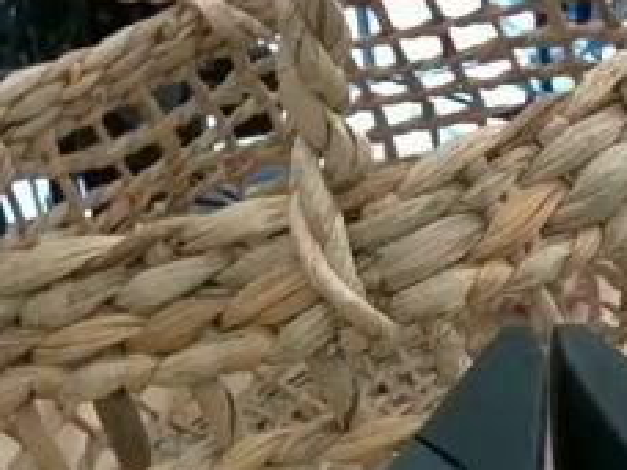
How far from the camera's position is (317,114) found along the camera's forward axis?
16.5cm

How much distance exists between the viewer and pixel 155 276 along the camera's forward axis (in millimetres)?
174

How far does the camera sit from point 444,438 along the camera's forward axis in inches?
2.93

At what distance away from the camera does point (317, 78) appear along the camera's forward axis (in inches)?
6.45

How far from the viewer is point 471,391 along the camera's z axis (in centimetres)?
8.4
